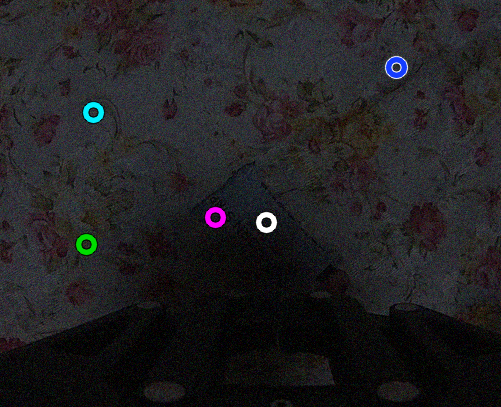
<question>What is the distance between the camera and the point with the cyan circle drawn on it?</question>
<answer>around 6.8 inches</answer>
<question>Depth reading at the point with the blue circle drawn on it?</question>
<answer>around 6.9 inches</answer>
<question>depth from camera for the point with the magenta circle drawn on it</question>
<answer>around 6.5 inches</answer>
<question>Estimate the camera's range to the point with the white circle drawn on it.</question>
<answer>around 6.5 inches</answer>
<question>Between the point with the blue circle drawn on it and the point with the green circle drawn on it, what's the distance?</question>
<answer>around 6.6 inches</answer>
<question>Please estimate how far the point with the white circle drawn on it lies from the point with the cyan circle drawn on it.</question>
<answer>around 3.7 inches</answer>
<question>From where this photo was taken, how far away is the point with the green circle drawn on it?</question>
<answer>around 6.7 inches</answer>
